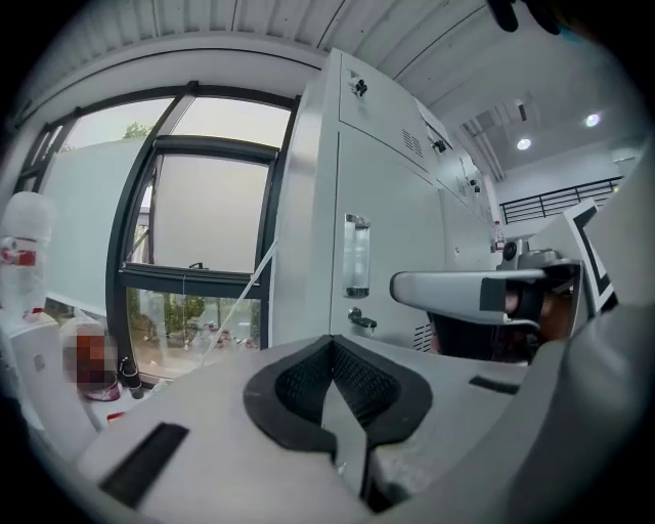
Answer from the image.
Operator: What's the depth to the handle seen at <354, 256>, in millimetres? Number only.
Robot: 198
Operator: Let me know the depth of pixel <346, 122>. Report lengths in millimetres. Number only.
Robot: 217
Operator: Depth estimate for pixel <370, 233>, please. Report lengths in millimetres. Number only.
Robot: 213
Operator: What is the distance between the camera and pixel <204, 234>, in millimetres? Number only.
Robot: 776
Operator: In this image, is pixel <227, 213> over 2000 millimetres away from the camera?
Robot: no
Operator: which of pixel <186, 223> and pixel <422, 306> does the camera see from farther away
Robot: pixel <186, 223>
Operator: If you stretched a string from pixel <337, 300> straight to the handle seen at <354, 256>, how long would it be, in millimetres? Number only.
Robot: 60
